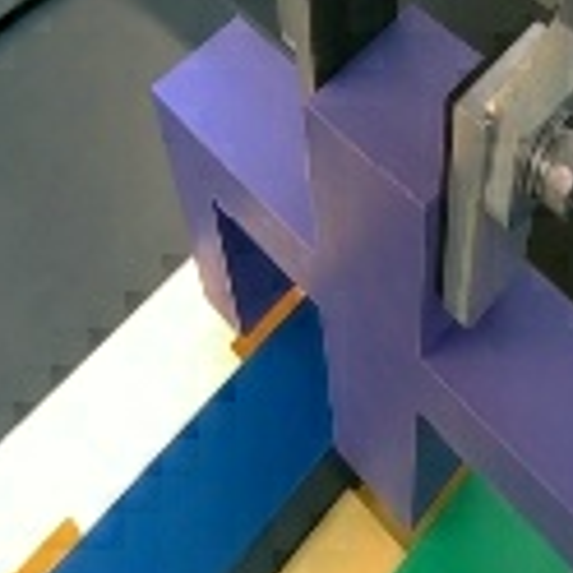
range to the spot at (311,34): 13.7 cm.
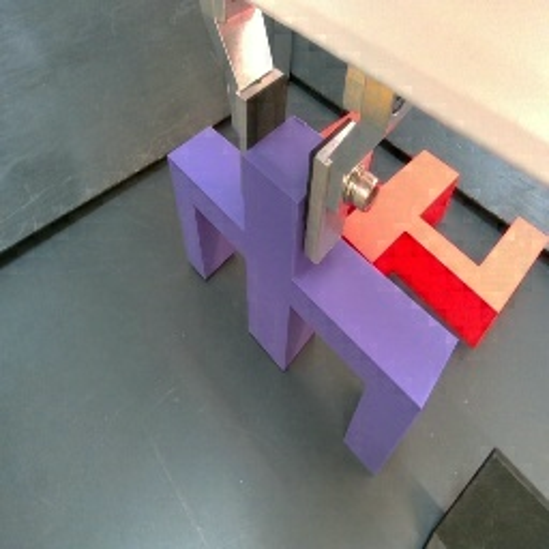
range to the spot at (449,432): 18.2 cm.
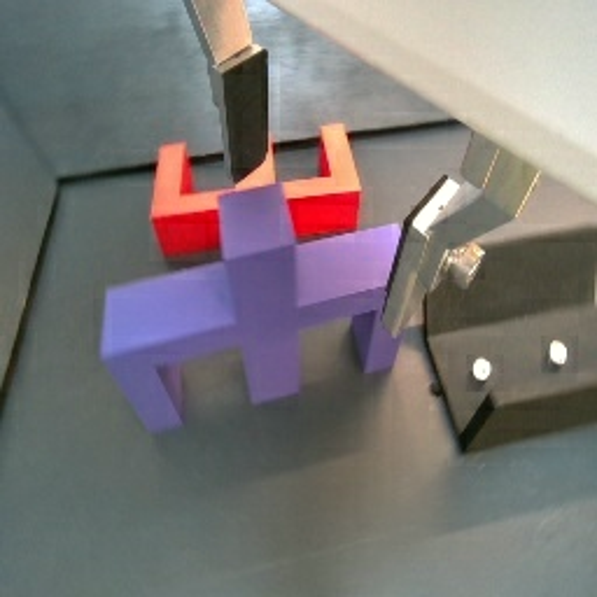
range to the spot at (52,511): 20.0 cm.
